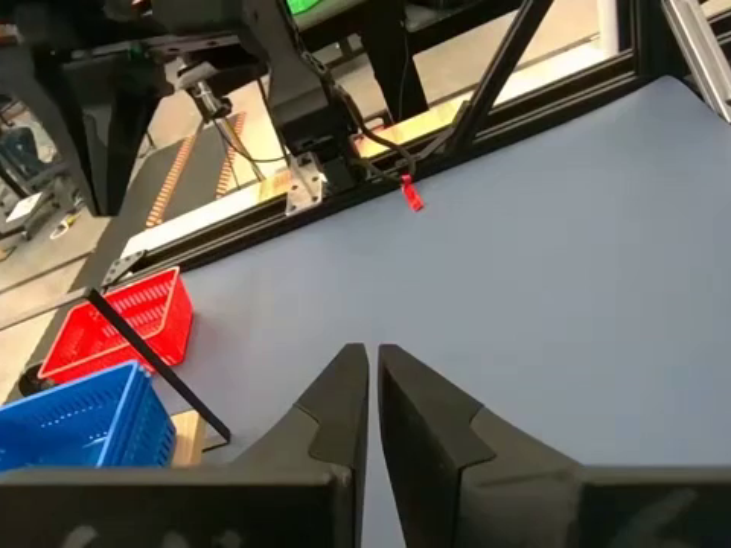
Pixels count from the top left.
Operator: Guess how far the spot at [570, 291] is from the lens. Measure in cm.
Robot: 41.2
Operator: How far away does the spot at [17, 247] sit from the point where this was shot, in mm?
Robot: 3929
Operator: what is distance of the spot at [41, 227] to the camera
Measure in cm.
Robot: 404.5
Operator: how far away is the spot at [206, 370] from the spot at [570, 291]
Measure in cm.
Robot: 35.3
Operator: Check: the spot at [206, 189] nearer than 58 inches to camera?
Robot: no
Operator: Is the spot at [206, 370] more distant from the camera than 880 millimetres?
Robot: no
